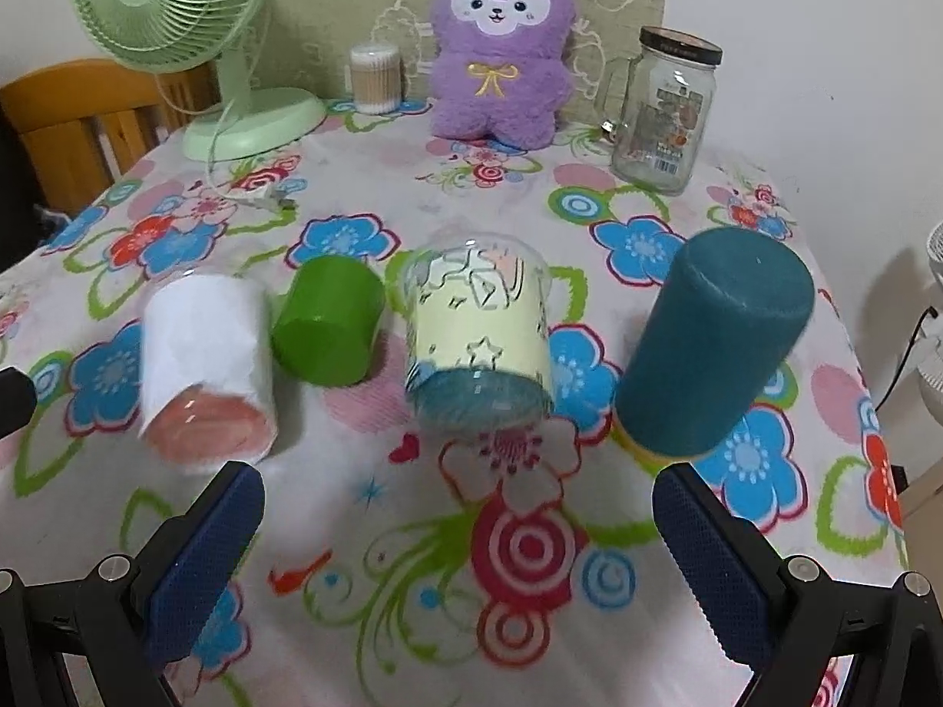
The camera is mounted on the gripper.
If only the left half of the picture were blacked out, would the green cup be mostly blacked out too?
yes
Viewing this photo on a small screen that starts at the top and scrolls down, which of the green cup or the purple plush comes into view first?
the purple plush
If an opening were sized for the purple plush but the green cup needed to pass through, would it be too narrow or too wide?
too wide
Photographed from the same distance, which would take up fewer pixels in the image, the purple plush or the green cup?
the green cup
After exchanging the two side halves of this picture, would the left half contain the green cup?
no
